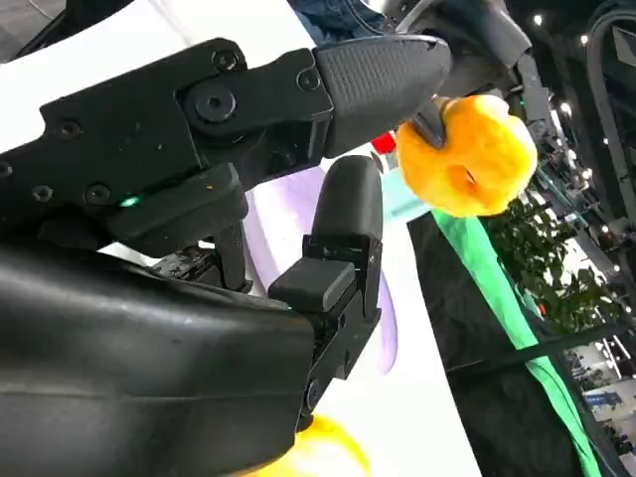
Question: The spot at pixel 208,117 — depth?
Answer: Looks like 6.9cm.

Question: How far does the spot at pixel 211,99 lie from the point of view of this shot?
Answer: 7.1cm from the camera.

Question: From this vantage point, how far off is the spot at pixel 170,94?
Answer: It's about 6.9cm away.

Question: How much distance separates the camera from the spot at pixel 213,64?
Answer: It's 7.3cm away.

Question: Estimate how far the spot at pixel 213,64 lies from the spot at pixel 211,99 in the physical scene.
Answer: Estimated: 0.8cm.

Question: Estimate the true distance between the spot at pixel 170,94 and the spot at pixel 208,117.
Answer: Estimated: 0.8cm.

